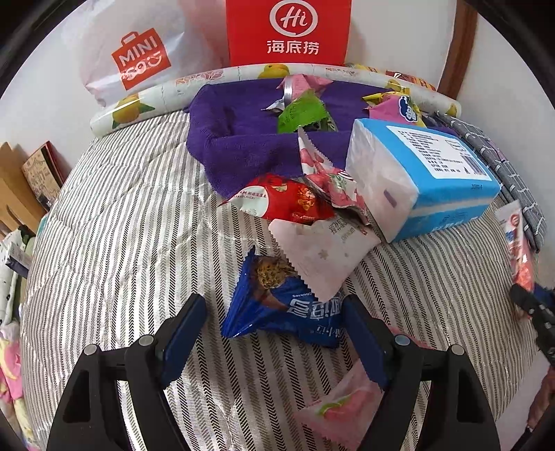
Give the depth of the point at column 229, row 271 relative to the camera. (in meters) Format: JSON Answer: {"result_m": 0.131}
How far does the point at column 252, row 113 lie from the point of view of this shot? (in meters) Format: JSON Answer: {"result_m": 0.242}
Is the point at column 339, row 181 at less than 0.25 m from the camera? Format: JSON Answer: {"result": true}
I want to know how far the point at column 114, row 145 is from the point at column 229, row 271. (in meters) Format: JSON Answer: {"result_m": 0.291}
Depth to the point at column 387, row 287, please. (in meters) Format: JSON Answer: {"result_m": 0.124}
